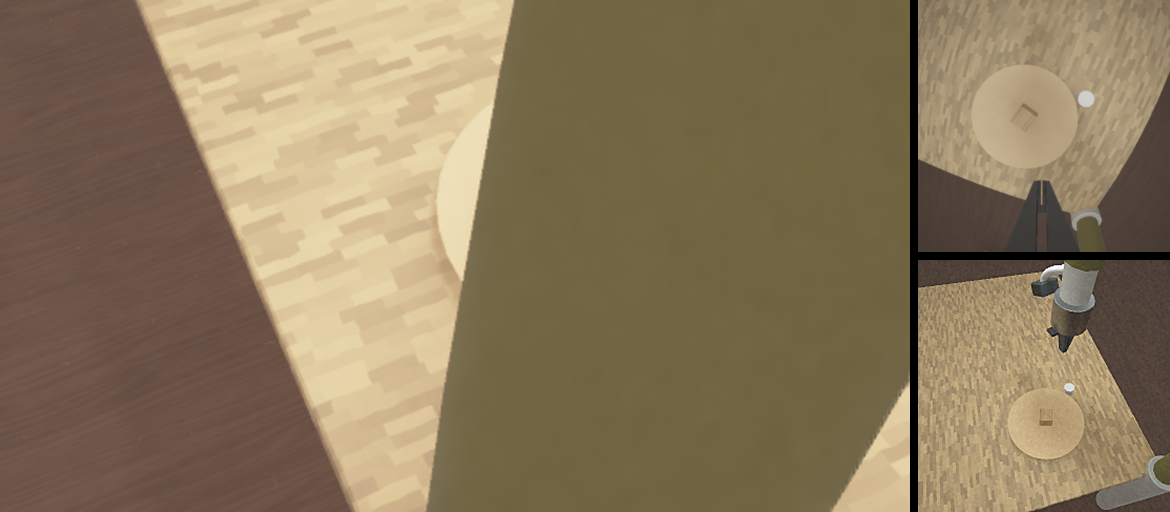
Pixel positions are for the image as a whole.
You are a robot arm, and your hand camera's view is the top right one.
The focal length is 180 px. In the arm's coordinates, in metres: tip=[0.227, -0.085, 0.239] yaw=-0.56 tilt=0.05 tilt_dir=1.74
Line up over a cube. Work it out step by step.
Cube: pixel (1024, 117)
Where the gripper would land: (1046, 108)
Gap right in the image ≈ -0.041 m
Gap up in the image ≈ -0.010 m
Image right, in the arm's axes = (cos(yaw), sin(yaw)) = (cos(-0.56), sin(-0.56)) = (0.847, -0.531)
Image up, in the arm's axes = (-sin(yaw), cos(yaw)) = (0.531, 0.847)
Move = gap right × image right + gap up × image up = -0.041 × (0.847, -0.531) + (-0.010) × (0.531, 0.847) = (-0.040, 0.013) m
Target = tip + move = (0.227, -0.085) + (-0.040, 0.013) = (0.187, -0.072) m
Distance to move = √((-0.040)² + 0.013²) = 0.042 m
Lined up before the move (within 0.02 m)? 0.042 ≥ 0.02, so no
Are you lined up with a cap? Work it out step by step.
Cap: pixel (1085, 98)
Where the gripper would land: (1046, 108)
Gap right in the image ≈ 0.077 m
Gap up in the image ≈ 0.028 m
Image right, in the arm's axes = (cos(yaw), sin(yaw)) = (cos(-0.56), sin(-0.56)) = (0.847, -0.531)
Image up, in the arm's axes = (-sin(yaw), cos(yaw)) = (0.531, 0.847)
Move = gap right × image right + gap up × image up = 0.077 × (0.847, -0.531) + 0.028 × (0.531, 0.847) = (0.080, -0.017) m
Target = tip + move = (0.227, -0.085) + (0.080, -0.017) = (0.307, -0.102) m
Distance to move = √(0.080² + (-0.017)²) = 0.082 m
Lined up (within 0.02 m)? 0.082 ≥ 0.02, so no
